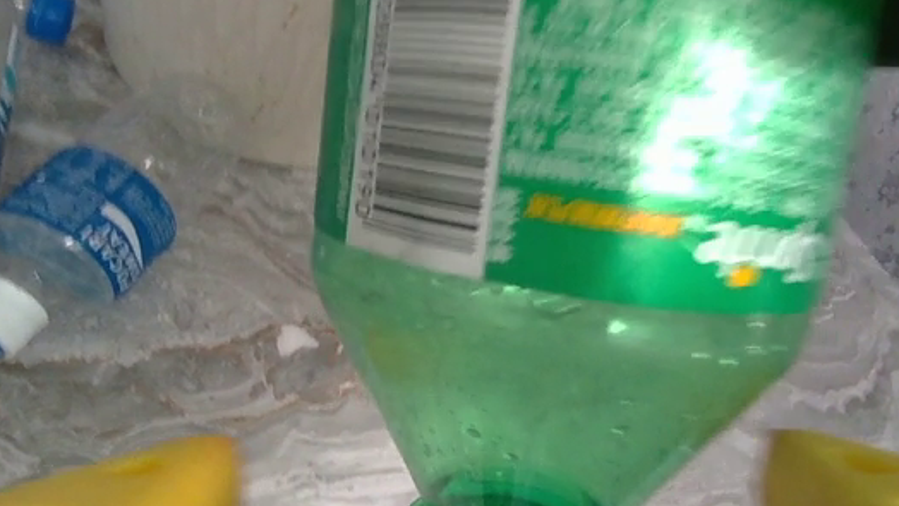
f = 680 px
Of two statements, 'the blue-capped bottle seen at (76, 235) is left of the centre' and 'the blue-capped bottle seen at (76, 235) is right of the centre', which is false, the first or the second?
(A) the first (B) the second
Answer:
(B)
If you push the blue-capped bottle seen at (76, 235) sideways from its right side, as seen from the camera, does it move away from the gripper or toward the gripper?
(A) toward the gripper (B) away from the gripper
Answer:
(B)
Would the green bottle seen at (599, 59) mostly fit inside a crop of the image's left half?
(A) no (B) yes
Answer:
(A)
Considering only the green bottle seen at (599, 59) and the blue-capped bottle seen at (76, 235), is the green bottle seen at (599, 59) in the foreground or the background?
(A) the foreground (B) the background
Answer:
(A)
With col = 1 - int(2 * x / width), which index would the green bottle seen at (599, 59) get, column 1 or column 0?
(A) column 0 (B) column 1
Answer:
(A)
